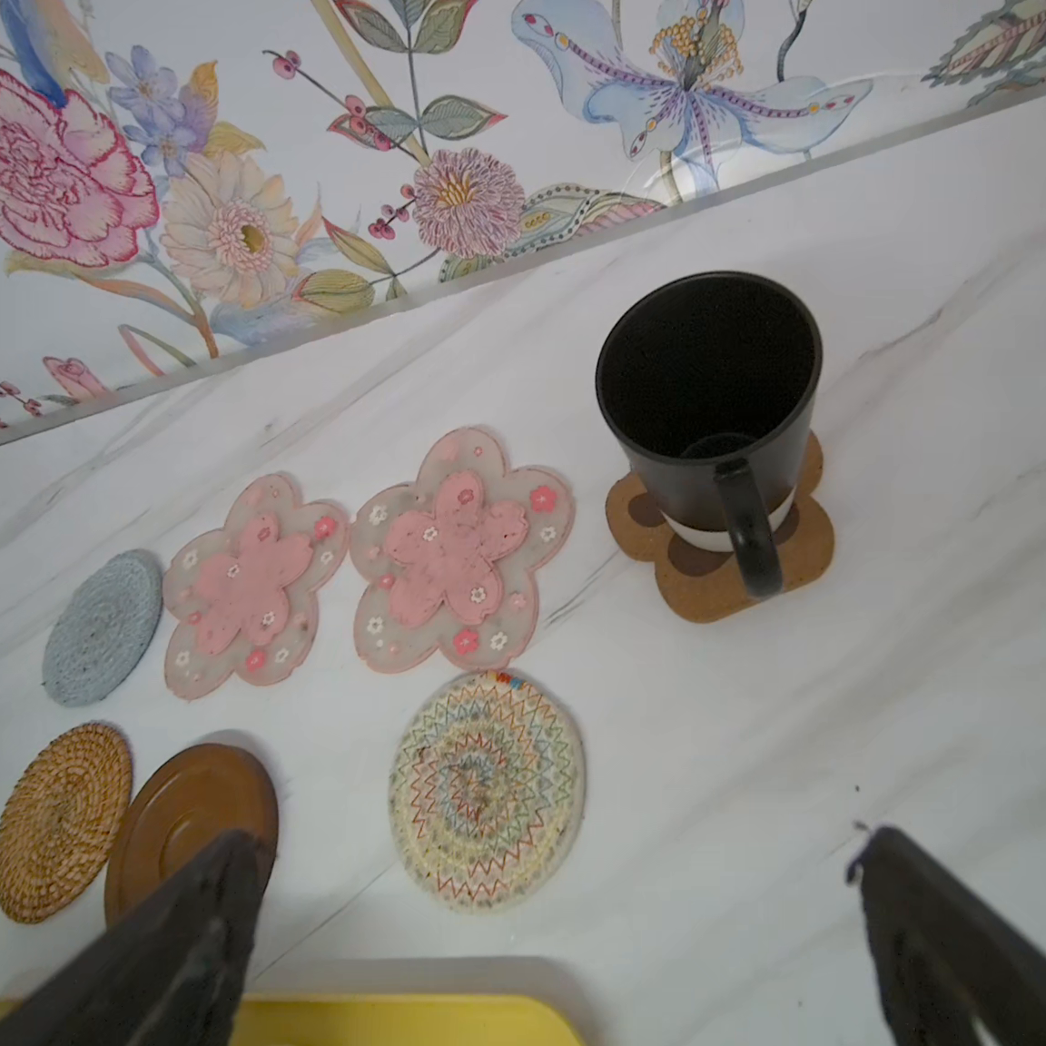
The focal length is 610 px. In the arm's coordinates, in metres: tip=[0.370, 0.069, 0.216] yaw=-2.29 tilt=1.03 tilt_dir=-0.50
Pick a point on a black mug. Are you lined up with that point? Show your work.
Black mug: pixel (711, 357)
Going straight down, the gripper lands at: (704, 879)
Gap right in the picture ≈ 0.039 m
Gap up in the picture ≈ 0.200 m
Picture right, in the arm's axes = (cos(yaw), sin(yaw)) = (cos(-2.29), sin(-2.29)) = (-0.659, -0.752)
Picture up, in the arm's axes = (-sin(yaw), cos(yaw)) = (0.752, -0.659)
Move = gap right · picture right + gap up · picture up = 0.039 · (-0.659, -0.752) + 0.200 · (0.752, -0.659) = (0.125, -0.161) m
New position = tip + move = (0.370, 0.069) + (0.125, -0.161) = (0.495, -0.092) m
Distance to move = √(0.125² + (-0.161)²) = 0.204 m
Lined up (within 0.02 m)? 0.204 ≥ 0.02, so no
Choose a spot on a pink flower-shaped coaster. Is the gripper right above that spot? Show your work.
Pink flower-shaped coaster: pixel (457, 535)
Going straight down, the gripper lands at: (704, 879)
Gap right in the picture ≈ -0.129 m
Gap up in the picture ≈ 0.177 m
Picture right, in the arm's axes = (cos(yaw), sin(yaw)) = (cos(-2.29), sin(-2.29)) = (-0.659, -0.752)
Picture up, in the arm's axes = (-sin(yaw), cos(yaw)) = (0.752, -0.659)
Move = gap right · picture right + gap up · picture up = -0.129 · (-0.659, -0.752) + 0.177 · (0.752, -0.659) = (0.218, -0.020) m
New position = tip + move = (0.370, 0.069) + (0.218, -0.020) = (0.588, 0.049) m
Distance to move = √(0.218² + (-0.020)²) = 0.219 m
Lined up (within 0.02 m)? 0.219 ≥ 0.02, so no
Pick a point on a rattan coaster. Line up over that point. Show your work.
Rattan coaster: pixel (63, 811)
Going straight down, the gripper lands at: (704, 879)
Gap right in the picture ≈ -0.398 m
Gap up in the picture ≈ 0.040 m
Picture right, in the arm's axes = (cos(yaw), sin(yaw)) = (cos(-2.29), sin(-2.29)) = (-0.659, -0.752)
Picture up, in the arm's axes = (-sin(yaw), cos(yaw)) = (0.752, -0.659)
Move = gap right · picture right + gap up · picture up = -0.398 · (-0.659, -0.752) + 0.040 · (0.752, -0.659) = (0.292, 0.273) m
New position = tip + move = (0.370, 0.069) + (0.292, 0.273) = (0.662, 0.342) m
Distance to move = √(0.292² + 0.273²) = 0.400 m
Lined up before the move (within 0.02 m)? 0.400 ≥ 0.02, so no
